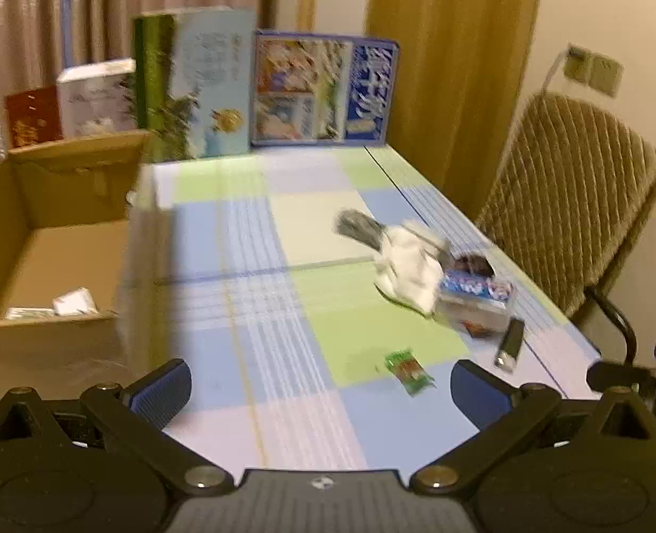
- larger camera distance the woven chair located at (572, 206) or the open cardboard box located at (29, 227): the woven chair
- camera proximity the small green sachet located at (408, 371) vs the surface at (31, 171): the small green sachet located at (408, 371)
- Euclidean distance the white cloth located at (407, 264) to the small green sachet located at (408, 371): 12cm
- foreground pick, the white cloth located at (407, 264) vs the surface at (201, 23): the white cloth located at (407, 264)
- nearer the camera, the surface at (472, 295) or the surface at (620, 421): the surface at (620, 421)
